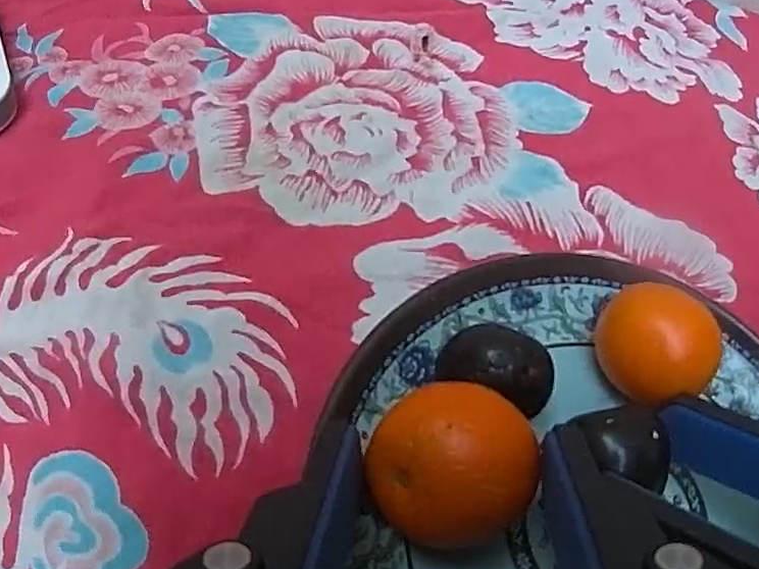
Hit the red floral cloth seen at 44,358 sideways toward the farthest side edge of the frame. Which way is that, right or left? right
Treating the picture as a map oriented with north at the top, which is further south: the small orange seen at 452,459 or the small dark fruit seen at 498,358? the small orange
